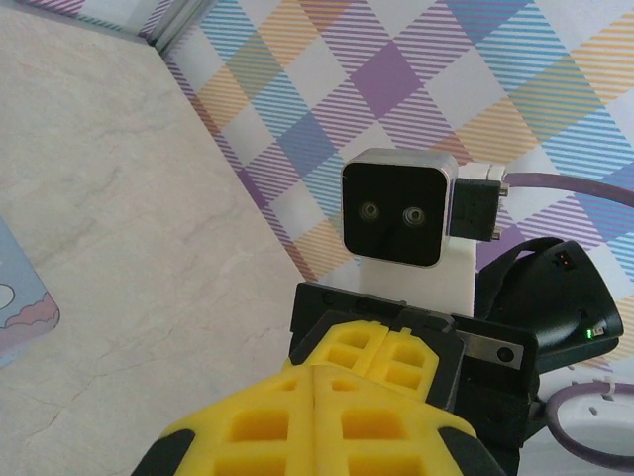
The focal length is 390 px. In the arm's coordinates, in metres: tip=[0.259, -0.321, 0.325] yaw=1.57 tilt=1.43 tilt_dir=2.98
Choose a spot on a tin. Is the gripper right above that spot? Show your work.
Tin: at (20, 307)
Going straight down, the gripper lands: below the image
Error right in the image ≈ -0.049 m
Error up in the image ≈ 0.127 m
Image right, in the arm's axes = (cos(yaw), sin(yaw)) = (cos(1.57), sin(1.57)) = (0.001, 1.000)
Image up, in the arm's axes = (-sin(yaw), cos(yaw)) = (-1.000, 0.001)
Move = error right × image right + error up × image up = -0.049 × (0.001, 1.000) + 0.127 × (-1.000, 0.001) = (-0.127, -0.049) m
Target = tip + move = (0.259, -0.321) + (-0.127, -0.049) = (0.132, -0.370) m
Length of the move = √((-0.127)² + (-0.049)²) = 0.136 m
Lined up (within 0.02 m)? 0.136 ≥ 0.02, so no
